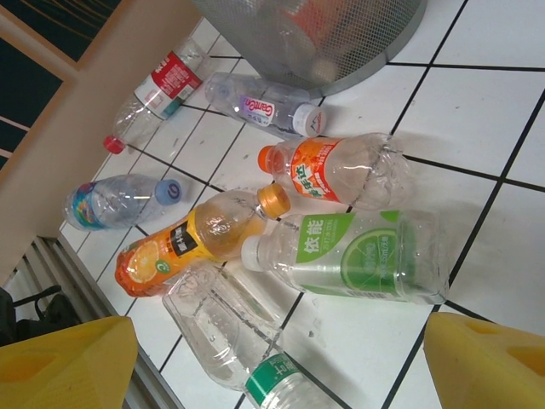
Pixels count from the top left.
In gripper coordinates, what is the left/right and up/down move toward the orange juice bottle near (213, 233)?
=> Left: 5.8 centimetres / down: 9.0 centimetres.
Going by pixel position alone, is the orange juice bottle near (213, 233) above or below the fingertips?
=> Above.
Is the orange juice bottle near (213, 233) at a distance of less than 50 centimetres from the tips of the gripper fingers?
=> Yep.
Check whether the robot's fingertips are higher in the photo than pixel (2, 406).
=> Yep.
